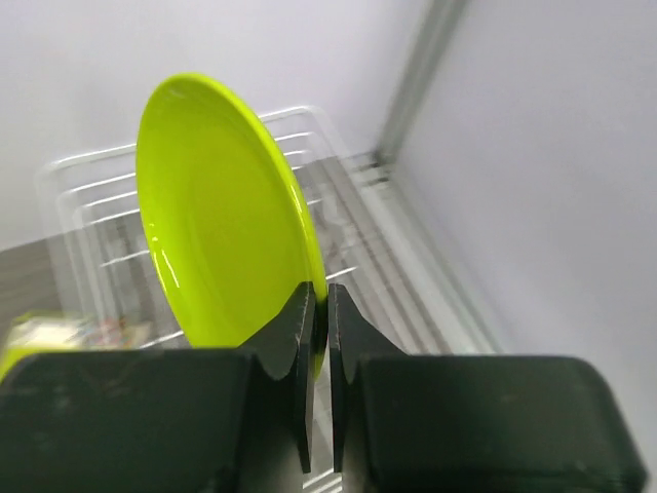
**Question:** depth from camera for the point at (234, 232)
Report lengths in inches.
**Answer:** 7.6

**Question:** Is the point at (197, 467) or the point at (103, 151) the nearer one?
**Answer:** point at (197, 467)

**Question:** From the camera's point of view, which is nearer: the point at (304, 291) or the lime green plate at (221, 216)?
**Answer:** point at (304, 291)

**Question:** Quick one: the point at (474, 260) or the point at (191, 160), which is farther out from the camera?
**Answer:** point at (474, 260)

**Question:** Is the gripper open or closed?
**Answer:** Closed on a plate

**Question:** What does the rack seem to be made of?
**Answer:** White-coated wire

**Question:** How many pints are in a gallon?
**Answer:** Eight pints

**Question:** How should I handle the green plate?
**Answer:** Hold it firmly by the rim

